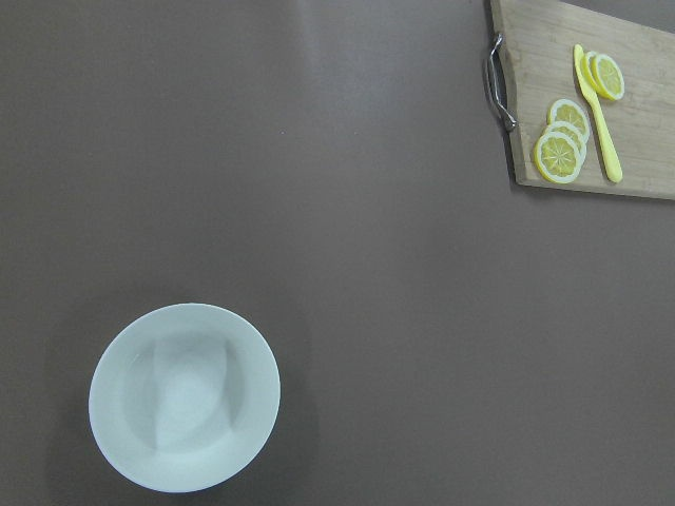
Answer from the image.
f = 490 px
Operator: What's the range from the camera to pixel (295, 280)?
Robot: approx. 0.410 m
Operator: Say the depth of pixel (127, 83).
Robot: approx. 0.393 m
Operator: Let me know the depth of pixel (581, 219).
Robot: approx. 0.549 m
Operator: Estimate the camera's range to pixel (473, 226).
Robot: approx. 0.490 m
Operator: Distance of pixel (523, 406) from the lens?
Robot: approx. 0.466 m
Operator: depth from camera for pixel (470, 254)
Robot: approx. 0.482 m
